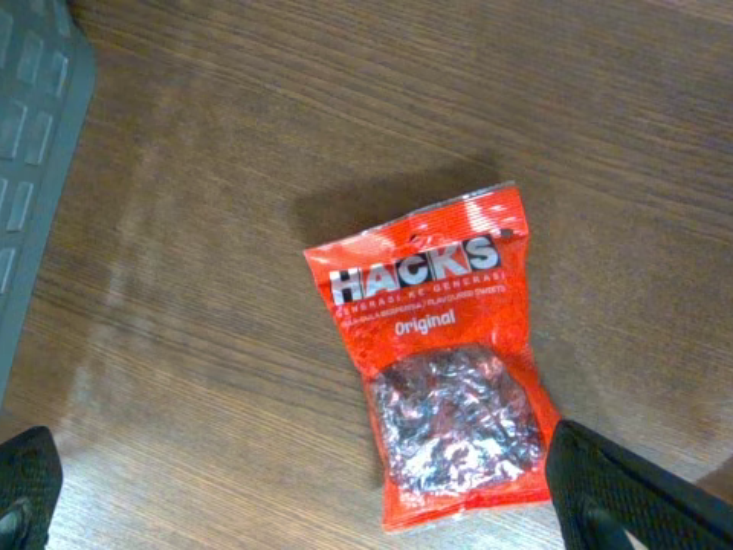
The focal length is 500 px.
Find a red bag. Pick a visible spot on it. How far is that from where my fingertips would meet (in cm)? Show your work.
Where the fingertips would meet: pixel (301, 451), depth ≈ 9.5 cm
Red bag: pixel (422, 277), depth ≈ 25.8 cm
Forward = object depth − fingertip depth = 25.8 − 9.5 = 16.3 cm
Right of the fingertips ≈ 6.1 cm
Down from the fingertips ≈ -3.3 cm
Total distance = √(forward² + right² + down²) = √(16.3² + 6.1² + (-3.3)²) = 17.7 cm
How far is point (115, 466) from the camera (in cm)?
31.4
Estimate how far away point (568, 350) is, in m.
0.274
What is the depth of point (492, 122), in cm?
27.4
